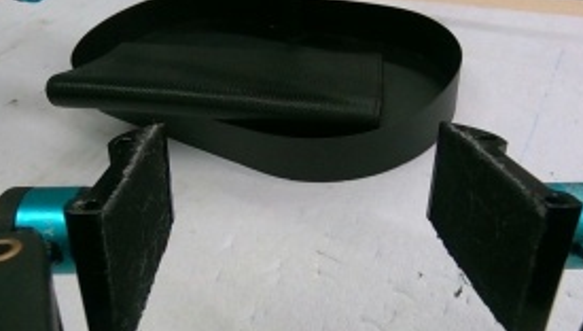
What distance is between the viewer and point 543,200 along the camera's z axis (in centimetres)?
7.4

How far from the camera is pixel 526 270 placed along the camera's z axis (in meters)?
0.08

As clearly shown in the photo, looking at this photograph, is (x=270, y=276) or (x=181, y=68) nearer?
(x=270, y=276)

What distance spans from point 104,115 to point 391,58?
210 mm

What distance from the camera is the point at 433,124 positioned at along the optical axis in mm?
245

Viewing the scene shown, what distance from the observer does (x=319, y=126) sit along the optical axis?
0.24 meters

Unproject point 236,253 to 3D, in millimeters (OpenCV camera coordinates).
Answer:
(-27, 42, 218)

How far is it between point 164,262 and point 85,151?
0.406ft

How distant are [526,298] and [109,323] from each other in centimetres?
7.1

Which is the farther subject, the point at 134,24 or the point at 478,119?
the point at 134,24

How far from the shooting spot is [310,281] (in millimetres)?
201

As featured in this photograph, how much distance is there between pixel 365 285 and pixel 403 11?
201mm

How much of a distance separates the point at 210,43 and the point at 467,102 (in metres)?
0.21

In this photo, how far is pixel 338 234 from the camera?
8.64 inches

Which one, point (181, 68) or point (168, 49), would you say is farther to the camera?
point (168, 49)

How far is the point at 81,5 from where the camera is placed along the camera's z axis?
1.741 feet

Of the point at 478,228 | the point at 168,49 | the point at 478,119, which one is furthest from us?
the point at 168,49

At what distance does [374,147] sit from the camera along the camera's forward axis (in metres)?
0.23

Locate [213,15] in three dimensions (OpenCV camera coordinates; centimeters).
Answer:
(-7.2, -13.6, 42.0)

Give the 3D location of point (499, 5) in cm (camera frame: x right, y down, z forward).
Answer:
(17.6, -13.6, 40.7)

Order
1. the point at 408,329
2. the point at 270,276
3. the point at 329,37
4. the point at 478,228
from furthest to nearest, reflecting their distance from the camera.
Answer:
the point at 329,37 > the point at 270,276 > the point at 408,329 > the point at 478,228

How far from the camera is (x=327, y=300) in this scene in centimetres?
19.3

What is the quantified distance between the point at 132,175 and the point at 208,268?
0.14m
